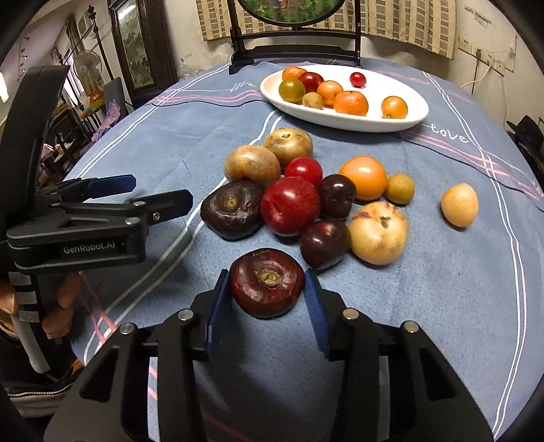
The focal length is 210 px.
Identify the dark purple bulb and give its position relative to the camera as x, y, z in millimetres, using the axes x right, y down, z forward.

[-26, -8, 141]

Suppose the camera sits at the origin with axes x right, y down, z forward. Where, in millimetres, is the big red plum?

[13, -9, 119]

